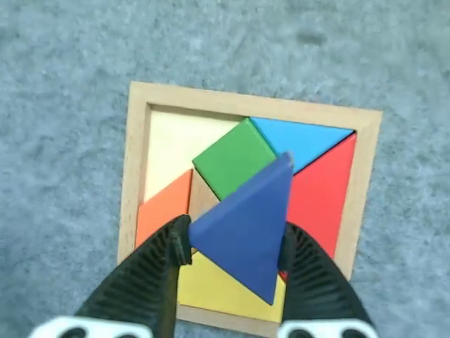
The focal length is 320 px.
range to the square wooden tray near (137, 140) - 16 centimeters.
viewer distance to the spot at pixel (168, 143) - 16 centimeters.
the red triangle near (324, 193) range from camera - 15 centimeters.
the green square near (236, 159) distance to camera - 15 centimeters.
